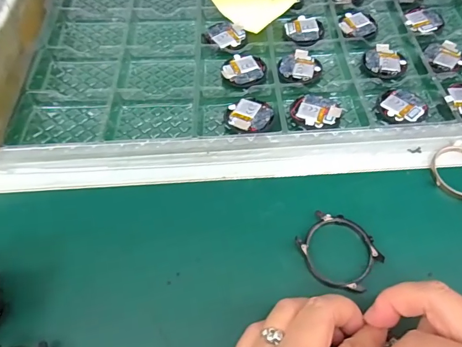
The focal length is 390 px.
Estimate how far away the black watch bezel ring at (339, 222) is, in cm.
26.5
